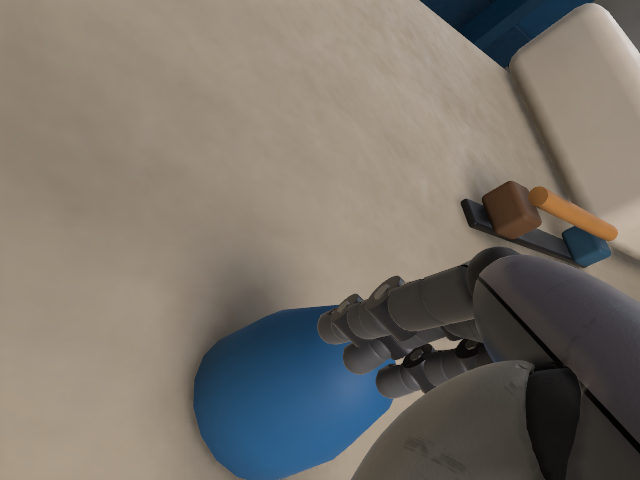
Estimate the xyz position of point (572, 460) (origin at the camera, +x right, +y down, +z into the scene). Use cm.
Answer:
(3.1, 2.7, 6.8)

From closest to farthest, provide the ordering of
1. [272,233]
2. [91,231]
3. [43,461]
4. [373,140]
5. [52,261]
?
[43,461], [52,261], [91,231], [272,233], [373,140]

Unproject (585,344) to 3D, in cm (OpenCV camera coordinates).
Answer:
(3.7, 1.5, 7.7)

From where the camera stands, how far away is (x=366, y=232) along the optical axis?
515 mm

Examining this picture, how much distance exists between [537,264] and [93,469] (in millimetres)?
235

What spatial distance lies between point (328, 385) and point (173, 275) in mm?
132

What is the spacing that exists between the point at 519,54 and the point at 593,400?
49.62 inches

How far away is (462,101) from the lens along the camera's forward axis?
2.966ft

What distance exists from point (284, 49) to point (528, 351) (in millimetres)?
531

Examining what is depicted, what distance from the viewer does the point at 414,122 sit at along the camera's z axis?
28.33 inches

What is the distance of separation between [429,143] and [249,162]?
0.352m

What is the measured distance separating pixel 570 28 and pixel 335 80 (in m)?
0.741

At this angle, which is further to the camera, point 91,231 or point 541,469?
point 91,231

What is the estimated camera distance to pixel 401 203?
0.591m

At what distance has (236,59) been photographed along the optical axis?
496 mm

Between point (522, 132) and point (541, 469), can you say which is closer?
point (541, 469)

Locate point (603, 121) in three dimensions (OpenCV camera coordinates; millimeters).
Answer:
(535, -223, 1033)

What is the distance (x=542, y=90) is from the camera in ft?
3.712

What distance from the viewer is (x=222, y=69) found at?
474 millimetres

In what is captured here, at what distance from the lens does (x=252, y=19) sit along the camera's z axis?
0.549m

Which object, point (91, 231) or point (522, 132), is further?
point (522, 132)

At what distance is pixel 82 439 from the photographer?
25.9 centimetres

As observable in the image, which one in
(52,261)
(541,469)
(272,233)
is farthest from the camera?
(272,233)
